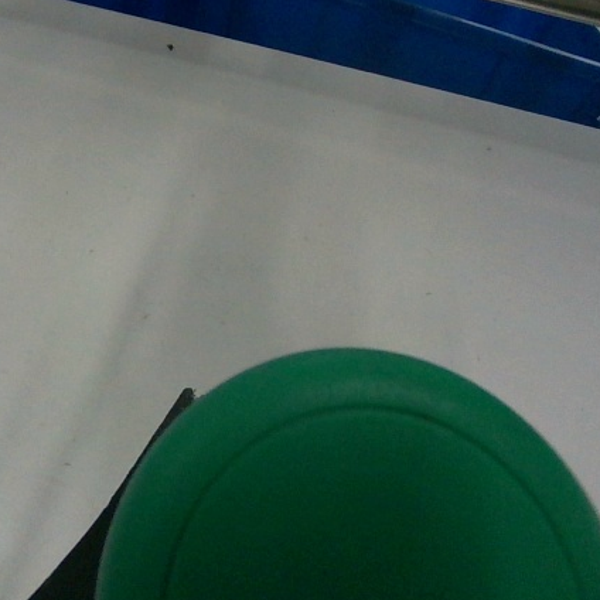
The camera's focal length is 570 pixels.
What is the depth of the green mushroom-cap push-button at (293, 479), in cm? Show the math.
Physical size ≈ 5.6 cm
Opposite edges: (130, 479), (576, 479)
Size in the image = 576 - 130 = 446 px
Distance = focal length · physical size / size in the image = 570 · 5.6 / 446 = 7.2 cm
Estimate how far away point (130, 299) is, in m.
0.253
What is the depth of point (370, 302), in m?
0.267
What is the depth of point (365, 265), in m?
0.279
